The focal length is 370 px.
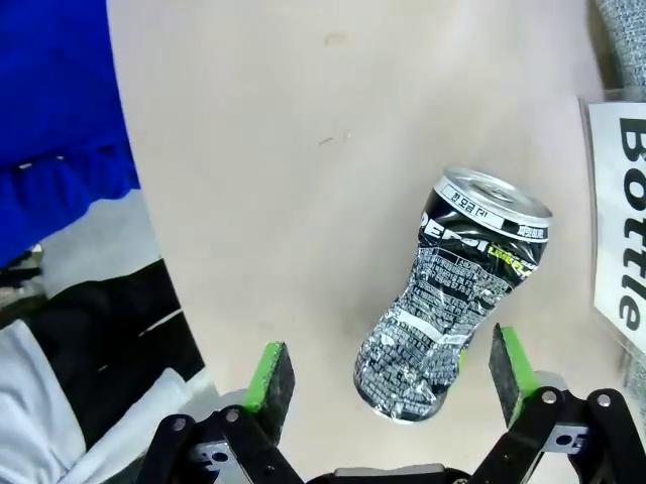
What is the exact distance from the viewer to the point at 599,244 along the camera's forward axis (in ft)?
0.499

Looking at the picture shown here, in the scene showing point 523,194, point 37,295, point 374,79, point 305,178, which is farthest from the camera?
point 37,295

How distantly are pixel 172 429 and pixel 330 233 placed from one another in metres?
0.152

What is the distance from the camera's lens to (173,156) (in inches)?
9.90

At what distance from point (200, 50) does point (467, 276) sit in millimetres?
216

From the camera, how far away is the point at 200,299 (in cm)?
28.8

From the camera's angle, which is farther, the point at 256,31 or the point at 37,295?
the point at 37,295

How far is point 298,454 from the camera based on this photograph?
0.311 metres

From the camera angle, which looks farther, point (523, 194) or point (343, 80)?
point (343, 80)

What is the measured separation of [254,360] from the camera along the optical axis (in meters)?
0.286

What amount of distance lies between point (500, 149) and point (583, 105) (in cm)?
5.3

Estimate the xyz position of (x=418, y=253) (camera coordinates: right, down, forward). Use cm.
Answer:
(4.2, 0.3, 15.8)

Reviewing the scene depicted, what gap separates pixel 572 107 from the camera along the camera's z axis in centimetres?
14.3

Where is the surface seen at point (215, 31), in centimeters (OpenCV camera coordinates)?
(-7.1, -14.2, 20.5)

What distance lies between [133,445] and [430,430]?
548 mm

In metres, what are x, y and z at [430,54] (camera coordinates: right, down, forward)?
(0.055, -0.099, 0.164)

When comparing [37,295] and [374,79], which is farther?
[37,295]

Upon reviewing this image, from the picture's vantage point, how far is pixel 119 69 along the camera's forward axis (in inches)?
9.76

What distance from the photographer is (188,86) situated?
22.7 cm

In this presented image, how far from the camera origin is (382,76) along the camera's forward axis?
7.01 inches

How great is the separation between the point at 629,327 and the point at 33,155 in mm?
545

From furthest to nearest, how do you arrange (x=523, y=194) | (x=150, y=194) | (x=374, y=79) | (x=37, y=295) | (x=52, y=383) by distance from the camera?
(x=37, y=295) > (x=52, y=383) > (x=150, y=194) > (x=374, y=79) > (x=523, y=194)

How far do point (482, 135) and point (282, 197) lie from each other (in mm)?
124
